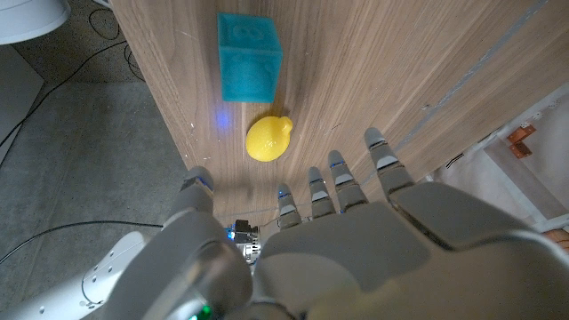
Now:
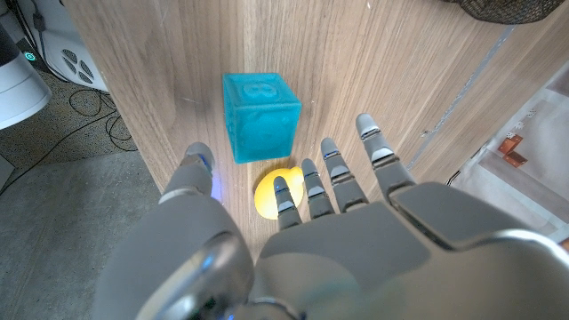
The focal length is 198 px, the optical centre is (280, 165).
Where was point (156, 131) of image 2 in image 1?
[158, 60]
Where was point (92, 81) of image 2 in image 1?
[108, 1]
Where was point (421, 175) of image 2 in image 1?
[420, 150]
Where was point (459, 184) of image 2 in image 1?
[458, 166]
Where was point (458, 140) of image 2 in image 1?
[465, 120]
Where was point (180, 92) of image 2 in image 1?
[178, 25]
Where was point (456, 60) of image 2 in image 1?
[471, 30]
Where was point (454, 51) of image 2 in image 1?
[470, 18]
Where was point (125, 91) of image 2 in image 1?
[129, 17]
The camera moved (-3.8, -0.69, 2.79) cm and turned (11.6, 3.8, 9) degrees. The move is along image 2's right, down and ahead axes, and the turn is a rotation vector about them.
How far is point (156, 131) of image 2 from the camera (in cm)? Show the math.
Match in image 1: (158, 60)
Lens distortion: small, but non-square pixels can throw off triangulation
Depth by eye: about 18.9 cm
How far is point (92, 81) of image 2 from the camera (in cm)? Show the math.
Match in image 1: (108, 1)
Lens distortion: small, but non-square pixels can throw off triangulation
Depth by eye: about 69.3 cm
